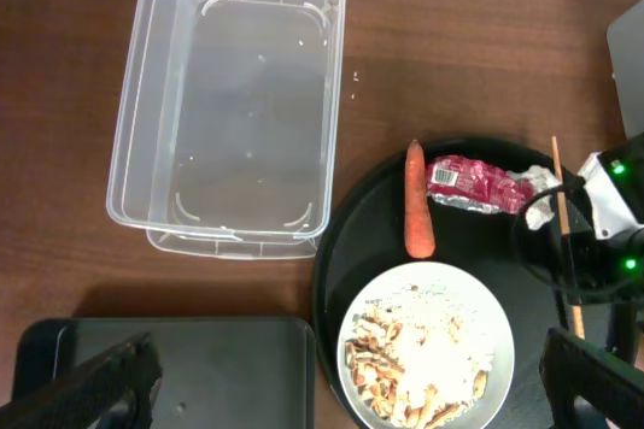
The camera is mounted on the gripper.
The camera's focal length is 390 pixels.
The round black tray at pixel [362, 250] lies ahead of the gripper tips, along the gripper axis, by 0.306 m.
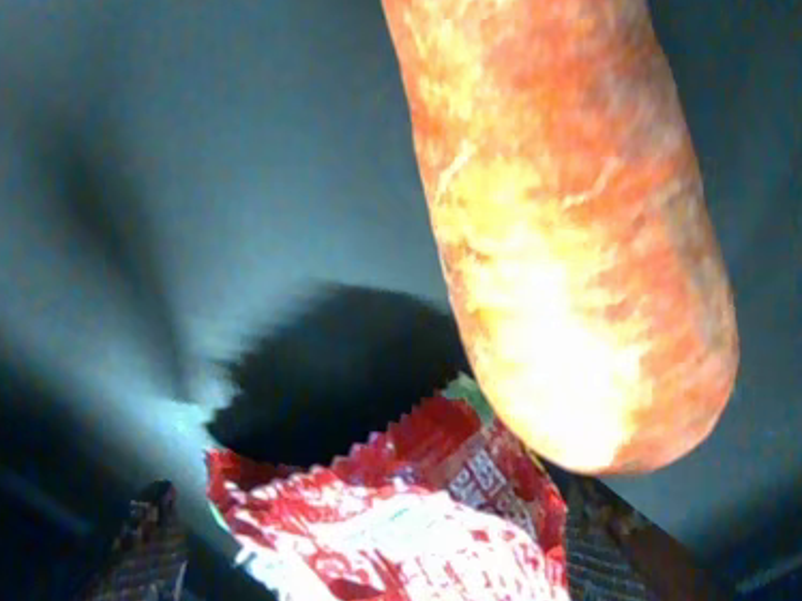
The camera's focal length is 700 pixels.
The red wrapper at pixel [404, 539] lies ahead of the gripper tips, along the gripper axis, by 0.007 m.
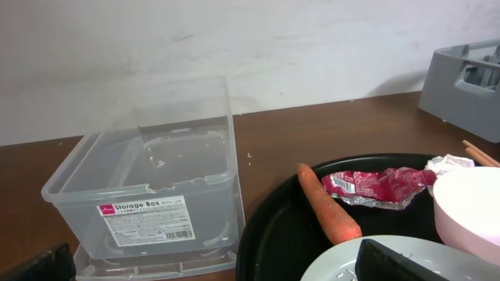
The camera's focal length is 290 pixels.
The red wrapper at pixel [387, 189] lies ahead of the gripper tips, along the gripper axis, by 0.219 m.
